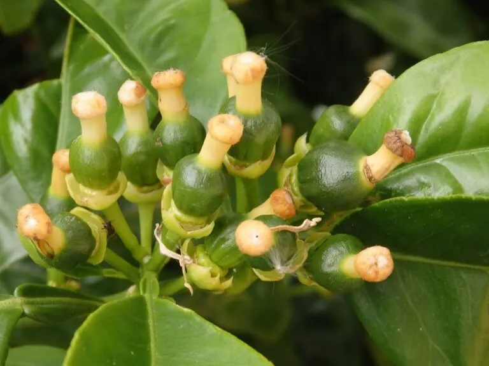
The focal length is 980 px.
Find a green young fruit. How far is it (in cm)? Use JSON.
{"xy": [251, 117], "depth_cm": 13.6}
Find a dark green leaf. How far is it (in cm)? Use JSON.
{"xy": [154, 338], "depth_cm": 13.3}
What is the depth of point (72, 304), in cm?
14.7
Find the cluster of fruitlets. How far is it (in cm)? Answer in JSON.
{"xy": [205, 188], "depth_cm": 13.1}
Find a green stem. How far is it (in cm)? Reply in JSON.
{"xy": [125, 231], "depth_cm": 15.1}
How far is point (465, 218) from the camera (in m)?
0.136
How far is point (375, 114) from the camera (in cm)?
14.9
